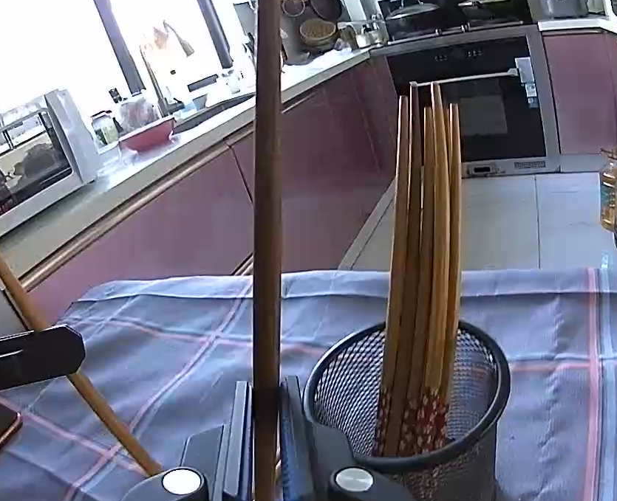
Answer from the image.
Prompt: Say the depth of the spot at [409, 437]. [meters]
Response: 0.199

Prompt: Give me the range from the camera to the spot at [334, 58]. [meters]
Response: 2.194

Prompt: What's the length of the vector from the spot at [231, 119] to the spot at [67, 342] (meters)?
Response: 1.146

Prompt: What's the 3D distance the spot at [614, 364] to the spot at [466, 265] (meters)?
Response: 1.539

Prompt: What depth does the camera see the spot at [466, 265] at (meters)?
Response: 1.724

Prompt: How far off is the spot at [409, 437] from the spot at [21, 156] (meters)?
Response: 0.986

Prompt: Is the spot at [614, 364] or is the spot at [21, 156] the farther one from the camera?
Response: spot at [21, 156]

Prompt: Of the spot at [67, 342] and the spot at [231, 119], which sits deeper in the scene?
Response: spot at [231, 119]

